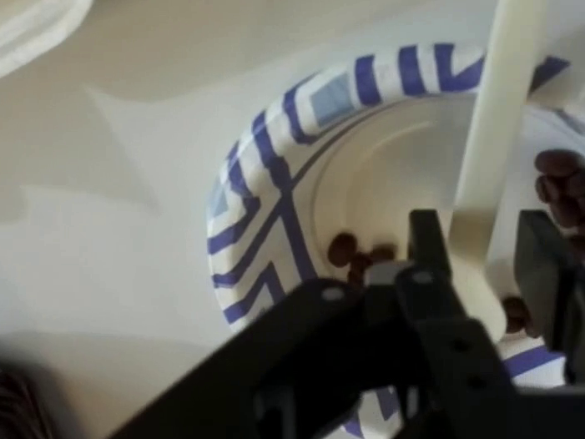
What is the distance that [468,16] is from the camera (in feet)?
0.522

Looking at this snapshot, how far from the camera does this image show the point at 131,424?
9.1cm

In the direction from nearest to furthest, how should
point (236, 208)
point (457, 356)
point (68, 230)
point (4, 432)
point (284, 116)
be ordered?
1. point (457, 356)
2. point (284, 116)
3. point (236, 208)
4. point (68, 230)
5. point (4, 432)

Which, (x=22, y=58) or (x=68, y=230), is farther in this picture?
(x=68, y=230)

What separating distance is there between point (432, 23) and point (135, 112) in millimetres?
103

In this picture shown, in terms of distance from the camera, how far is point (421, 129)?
0.180 meters

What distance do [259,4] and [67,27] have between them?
2.20 inches

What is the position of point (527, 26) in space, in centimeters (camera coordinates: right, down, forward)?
(4.8, -4.0, 12.1)

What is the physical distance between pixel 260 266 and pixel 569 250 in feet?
0.311

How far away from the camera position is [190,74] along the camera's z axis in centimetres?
19.6

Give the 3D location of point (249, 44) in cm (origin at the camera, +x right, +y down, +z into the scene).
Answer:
(-1.2, -5.2, 18.4)

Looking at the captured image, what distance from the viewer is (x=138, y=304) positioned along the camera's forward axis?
267mm

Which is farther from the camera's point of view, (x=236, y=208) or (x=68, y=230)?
(x=68, y=230)

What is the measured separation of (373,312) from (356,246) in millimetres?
91

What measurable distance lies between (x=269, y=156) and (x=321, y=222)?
5.3 centimetres

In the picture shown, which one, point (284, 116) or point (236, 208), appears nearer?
point (284, 116)

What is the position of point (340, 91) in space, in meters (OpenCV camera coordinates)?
(0.011, -0.030, 0.144)

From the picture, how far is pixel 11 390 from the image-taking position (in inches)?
12.08

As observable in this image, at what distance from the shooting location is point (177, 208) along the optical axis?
0.755 ft

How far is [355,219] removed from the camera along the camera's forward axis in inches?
8.17

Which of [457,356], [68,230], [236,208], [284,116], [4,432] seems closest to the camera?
[457,356]

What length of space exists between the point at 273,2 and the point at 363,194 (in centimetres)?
6.6

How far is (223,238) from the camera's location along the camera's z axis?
0.180 meters
